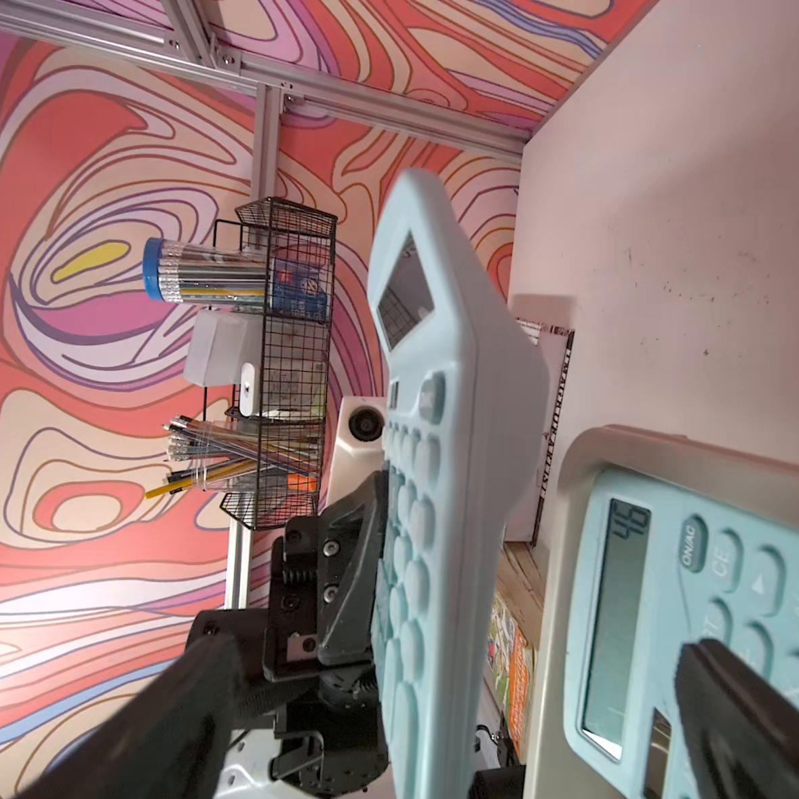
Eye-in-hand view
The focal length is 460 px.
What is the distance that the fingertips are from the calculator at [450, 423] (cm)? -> Roughly 4.8 centimetres.
